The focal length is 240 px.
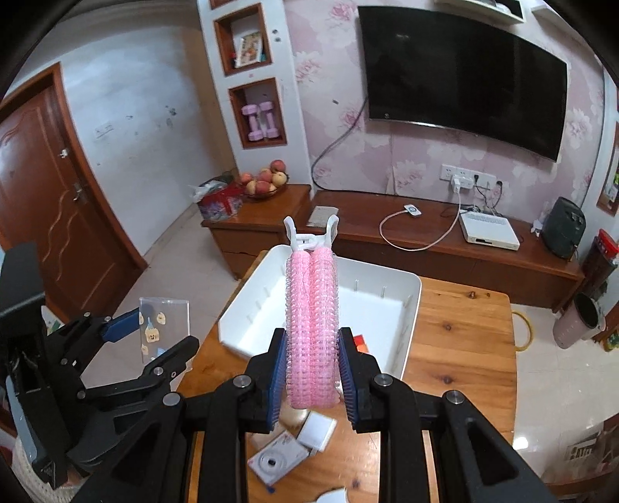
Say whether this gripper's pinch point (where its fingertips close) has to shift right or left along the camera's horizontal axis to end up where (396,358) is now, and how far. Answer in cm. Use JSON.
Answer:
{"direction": "right", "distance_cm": 14.2}

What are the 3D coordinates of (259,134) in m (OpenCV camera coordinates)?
(-0.296, -0.764, 1.130)

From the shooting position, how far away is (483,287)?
40.16 inches

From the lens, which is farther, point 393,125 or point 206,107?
point 206,107

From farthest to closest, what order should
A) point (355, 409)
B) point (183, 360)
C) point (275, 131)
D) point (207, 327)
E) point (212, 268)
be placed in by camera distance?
1. point (212, 268)
2. point (207, 327)
3. point (275, 131)
4. point (183, 360)
5. point (355, 409)

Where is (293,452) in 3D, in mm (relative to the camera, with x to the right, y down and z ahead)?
(-31, 270, 284)

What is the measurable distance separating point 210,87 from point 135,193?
1.435m

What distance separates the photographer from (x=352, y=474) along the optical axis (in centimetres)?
26.4

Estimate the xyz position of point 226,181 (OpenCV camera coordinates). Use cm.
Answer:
(-42.1, -44.0, 103.6)

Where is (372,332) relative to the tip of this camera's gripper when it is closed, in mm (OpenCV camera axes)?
(110, 74, 303)

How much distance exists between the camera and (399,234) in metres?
1.025

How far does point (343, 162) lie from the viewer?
3.943ft

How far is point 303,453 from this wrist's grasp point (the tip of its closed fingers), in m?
0.279

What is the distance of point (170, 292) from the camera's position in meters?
1.472

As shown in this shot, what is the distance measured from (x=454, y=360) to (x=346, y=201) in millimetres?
1053

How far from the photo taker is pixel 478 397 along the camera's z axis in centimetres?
30.5

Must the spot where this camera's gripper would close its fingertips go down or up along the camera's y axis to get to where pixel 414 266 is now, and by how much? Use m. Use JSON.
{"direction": "up", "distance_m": 0.071}

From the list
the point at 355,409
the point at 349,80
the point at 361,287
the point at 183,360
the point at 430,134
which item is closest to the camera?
the point at 355,409

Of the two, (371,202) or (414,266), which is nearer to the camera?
(414,266)

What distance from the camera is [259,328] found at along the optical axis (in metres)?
0.466

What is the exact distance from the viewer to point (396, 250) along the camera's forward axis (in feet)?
3.421

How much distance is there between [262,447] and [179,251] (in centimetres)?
187.5

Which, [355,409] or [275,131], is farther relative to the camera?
[275,131]

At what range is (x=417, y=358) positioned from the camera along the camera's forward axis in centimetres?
38.2

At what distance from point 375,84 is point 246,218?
87.3 centimetres

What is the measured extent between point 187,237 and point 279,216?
4.230ft

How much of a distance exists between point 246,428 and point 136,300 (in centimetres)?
195.2
